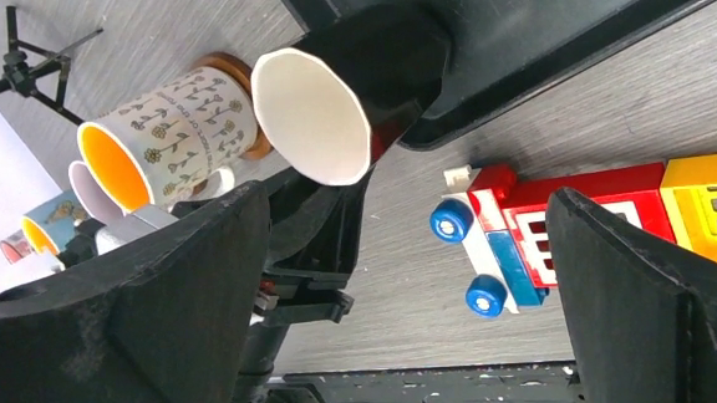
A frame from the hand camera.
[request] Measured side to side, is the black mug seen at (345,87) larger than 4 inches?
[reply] No.
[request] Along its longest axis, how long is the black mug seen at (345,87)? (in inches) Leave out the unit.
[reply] 4.9
